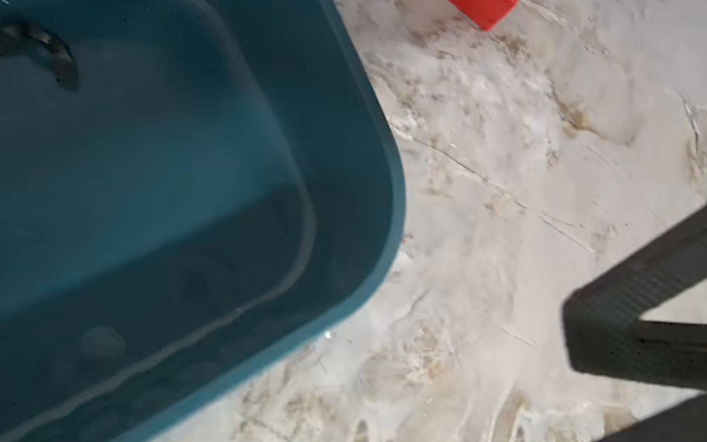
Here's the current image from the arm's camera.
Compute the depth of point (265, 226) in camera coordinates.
24.1 centimetres.
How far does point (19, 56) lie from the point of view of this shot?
22.1 centimetres.
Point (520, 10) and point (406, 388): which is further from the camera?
Point (520, 10).
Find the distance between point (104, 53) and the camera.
23.2 centimetres.
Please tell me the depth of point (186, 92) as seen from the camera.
24.1 centimetres.
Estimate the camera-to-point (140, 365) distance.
21.1 centimetres.
